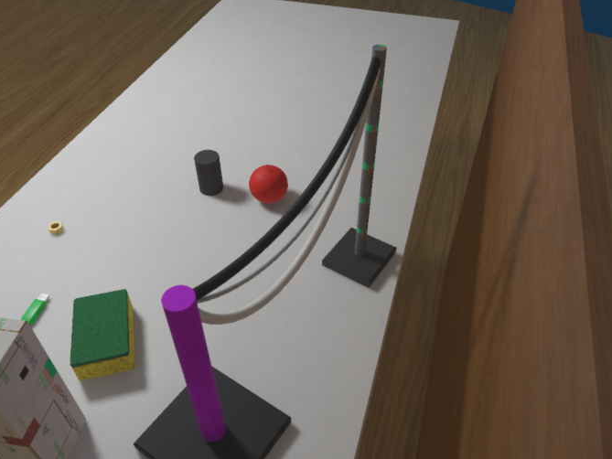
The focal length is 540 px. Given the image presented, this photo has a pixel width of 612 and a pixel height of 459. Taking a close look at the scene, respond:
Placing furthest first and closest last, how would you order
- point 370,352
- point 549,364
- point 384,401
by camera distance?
1. point 384,401
2. point 370,352
3. point 549,364

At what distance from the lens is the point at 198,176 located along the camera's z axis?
2.901ft

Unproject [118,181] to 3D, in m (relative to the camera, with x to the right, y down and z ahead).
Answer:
(-0.325, -0.084, 0.934)

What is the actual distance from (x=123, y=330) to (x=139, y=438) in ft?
0.446

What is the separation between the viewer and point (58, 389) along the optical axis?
55.5cm

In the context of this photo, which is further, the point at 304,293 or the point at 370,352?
the point at 304,293

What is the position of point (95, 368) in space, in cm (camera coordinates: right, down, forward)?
(-25.2, 16.6, 64.6)

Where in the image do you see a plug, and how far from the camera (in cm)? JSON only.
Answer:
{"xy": [35, 309], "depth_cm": 72.3}

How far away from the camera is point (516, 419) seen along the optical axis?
438mm

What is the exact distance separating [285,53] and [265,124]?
0.305 meters

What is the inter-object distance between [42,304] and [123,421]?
22.0 centimetres

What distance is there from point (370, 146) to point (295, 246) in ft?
0.759

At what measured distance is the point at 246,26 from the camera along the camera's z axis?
1.385 meters

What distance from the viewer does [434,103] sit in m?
1.113

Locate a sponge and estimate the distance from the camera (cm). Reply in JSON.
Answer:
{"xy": [102, 335], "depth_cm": 66.1}

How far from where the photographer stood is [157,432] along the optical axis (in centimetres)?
59.4

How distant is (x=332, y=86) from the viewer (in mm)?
1166

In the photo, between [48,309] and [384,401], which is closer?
[48,309]

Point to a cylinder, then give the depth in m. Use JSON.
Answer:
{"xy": [209, 172], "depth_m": 0.870}

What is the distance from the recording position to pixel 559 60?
0.581 metres
